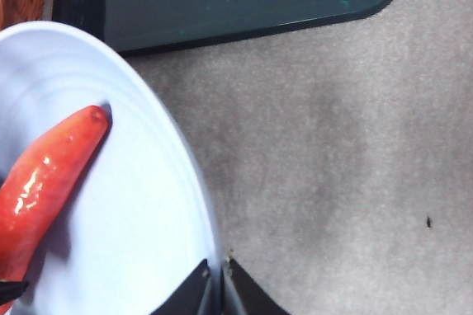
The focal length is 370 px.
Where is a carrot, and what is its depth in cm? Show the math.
Location: (39, 190)
Endpoints: (6, 179), (55, 216)
Apparent span = sqrt((55 - 6)^2 + (216 - 179)^2) = 61 px
Actual span ≈ 2.9 cm
Depth = focal length * actual span / apparent span = 370 * 2.9 / 61 = 17.6 cm
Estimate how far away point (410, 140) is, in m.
0.210
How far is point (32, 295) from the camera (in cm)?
21.5
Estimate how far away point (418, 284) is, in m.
0.202
